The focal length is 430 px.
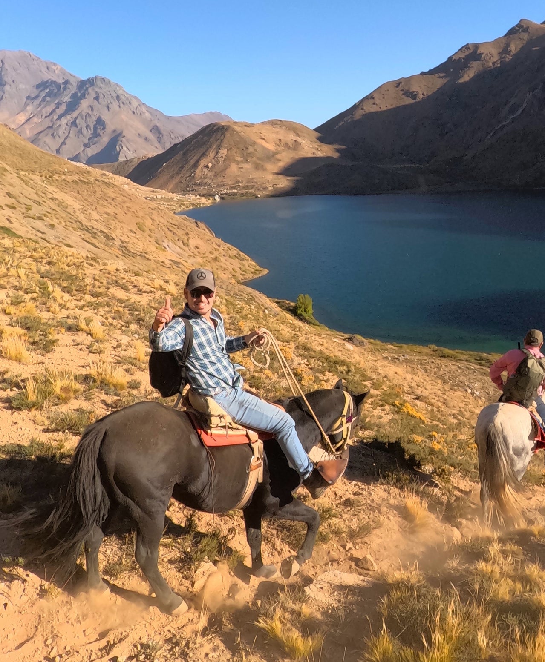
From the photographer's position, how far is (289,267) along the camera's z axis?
2226 inches

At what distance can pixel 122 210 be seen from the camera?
4712 cm

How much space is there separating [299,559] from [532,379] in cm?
417

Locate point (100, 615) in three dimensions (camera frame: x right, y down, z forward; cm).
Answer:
(-146, 241, 361)

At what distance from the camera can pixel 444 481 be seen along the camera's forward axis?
722 centimetres

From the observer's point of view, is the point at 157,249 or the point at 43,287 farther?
the point at 157,249

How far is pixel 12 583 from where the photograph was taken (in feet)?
12.2

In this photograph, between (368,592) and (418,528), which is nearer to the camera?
(368,592)

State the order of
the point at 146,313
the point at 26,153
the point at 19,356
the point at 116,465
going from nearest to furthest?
the point at 116,465 < the point at 19,356 < the point at 146,313 < the point at 26,153

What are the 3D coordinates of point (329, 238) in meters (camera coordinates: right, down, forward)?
(9.71, -15.73, 74.34)

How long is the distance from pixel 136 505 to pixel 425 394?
1254 centimetres

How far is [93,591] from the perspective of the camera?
147 inches

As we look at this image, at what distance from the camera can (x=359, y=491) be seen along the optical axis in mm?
6264

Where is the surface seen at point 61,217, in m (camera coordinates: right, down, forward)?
(-16.45, -8.86, 34.49)

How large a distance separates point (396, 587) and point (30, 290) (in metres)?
12.0

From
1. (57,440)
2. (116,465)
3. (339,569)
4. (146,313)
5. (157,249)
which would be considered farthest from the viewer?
(157,249)

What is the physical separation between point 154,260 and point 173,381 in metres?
32.3

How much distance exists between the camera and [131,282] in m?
17.0

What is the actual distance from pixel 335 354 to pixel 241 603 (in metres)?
12.6

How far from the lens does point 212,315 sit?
4.18 meters

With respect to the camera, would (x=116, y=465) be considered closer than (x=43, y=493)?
Yes

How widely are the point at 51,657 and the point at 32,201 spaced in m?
37.8

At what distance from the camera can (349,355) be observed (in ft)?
56.8
